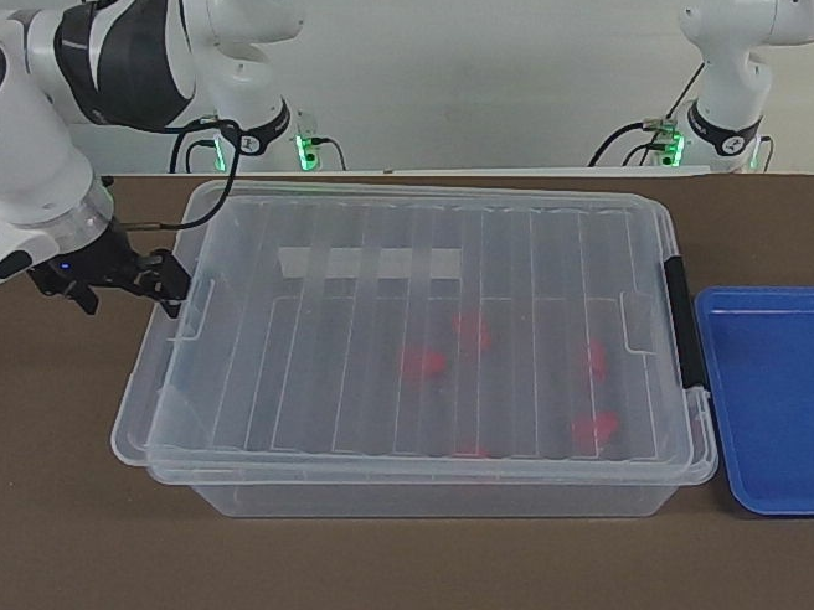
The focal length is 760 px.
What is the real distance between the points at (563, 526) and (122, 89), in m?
0.645
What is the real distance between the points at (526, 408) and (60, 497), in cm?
57.9
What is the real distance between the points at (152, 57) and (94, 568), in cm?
57.8
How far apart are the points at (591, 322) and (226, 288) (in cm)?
42.2
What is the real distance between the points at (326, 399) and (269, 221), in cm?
27.1
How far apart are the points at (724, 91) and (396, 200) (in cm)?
61.0
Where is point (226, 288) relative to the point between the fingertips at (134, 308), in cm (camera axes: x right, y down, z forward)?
9.0, -2.4, 3.5
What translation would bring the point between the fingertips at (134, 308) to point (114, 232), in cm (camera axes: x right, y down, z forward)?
4.7, -6.8, -13.9
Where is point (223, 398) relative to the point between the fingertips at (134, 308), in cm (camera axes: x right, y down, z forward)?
11.8, 9.5, -5.5
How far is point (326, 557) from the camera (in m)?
0.879
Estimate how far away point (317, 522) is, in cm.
90.2
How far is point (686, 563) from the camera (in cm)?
88.2
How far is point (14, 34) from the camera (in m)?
0.600
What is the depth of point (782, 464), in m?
0.950
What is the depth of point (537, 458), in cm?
76.4
